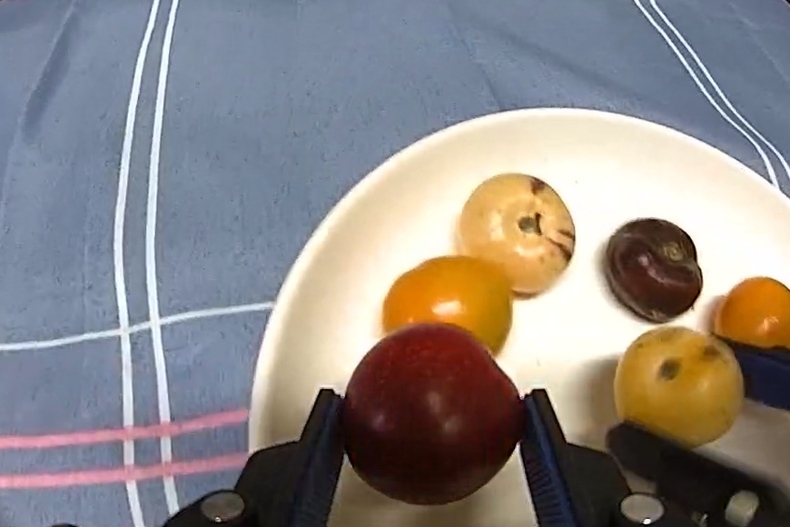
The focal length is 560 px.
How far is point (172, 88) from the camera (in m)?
0.240
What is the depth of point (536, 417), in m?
0.106
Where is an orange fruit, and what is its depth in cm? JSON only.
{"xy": [759, 312], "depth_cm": 17.7}
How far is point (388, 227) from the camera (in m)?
0.182
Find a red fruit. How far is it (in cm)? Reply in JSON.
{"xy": [431, 411], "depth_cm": 10.1}
